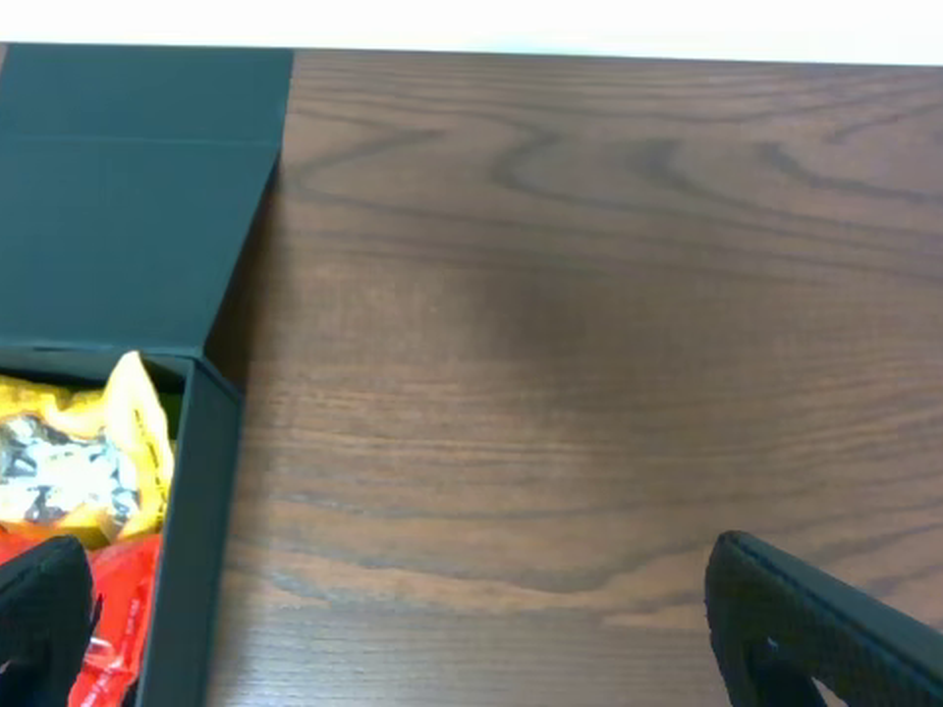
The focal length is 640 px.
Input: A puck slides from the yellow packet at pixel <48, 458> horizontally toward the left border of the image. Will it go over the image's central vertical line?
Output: no
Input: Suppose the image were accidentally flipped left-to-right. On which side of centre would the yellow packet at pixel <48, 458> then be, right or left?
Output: right
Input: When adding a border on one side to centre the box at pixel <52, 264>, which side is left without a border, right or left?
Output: right
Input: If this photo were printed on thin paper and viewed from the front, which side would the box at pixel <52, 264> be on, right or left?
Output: left
